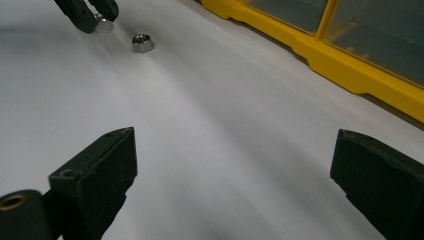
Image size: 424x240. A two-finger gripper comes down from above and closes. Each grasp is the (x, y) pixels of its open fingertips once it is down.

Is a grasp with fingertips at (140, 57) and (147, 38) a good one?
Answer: Yes

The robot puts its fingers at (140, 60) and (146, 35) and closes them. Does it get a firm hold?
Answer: Yes

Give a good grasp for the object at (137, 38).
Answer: [[125, 47], [163, 45]]

